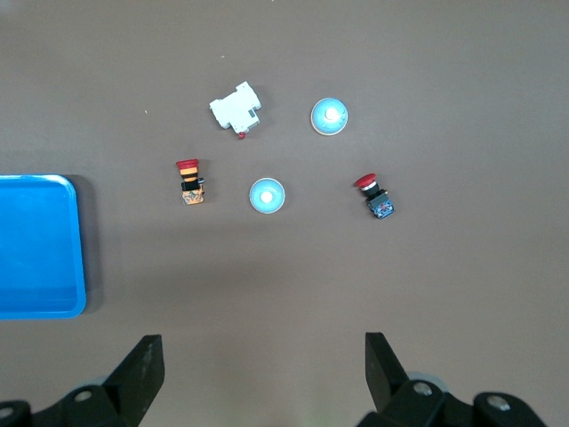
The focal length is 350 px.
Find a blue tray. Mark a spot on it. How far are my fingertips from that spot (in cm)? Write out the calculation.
Where the fingertips would meet: pixel (263, 340), depth ≈ 16.4 cm
Blue tray: pixel (42, 282), depth ≈ 64.8 cm
Ahead = object depth - fingertip depth = 64.8 - 16.4 = 48.4 cm
Right of the fingertips ≈ -45.3 cm
Down from the fingertips ≈ 6.9 cm
Total distance = √(ahead² + right² + down²) = √(48.4² + (-45.3)² + 6.9²) = 66.7 cm
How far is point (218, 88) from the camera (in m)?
0.61
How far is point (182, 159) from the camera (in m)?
0.62
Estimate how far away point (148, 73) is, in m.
0.60
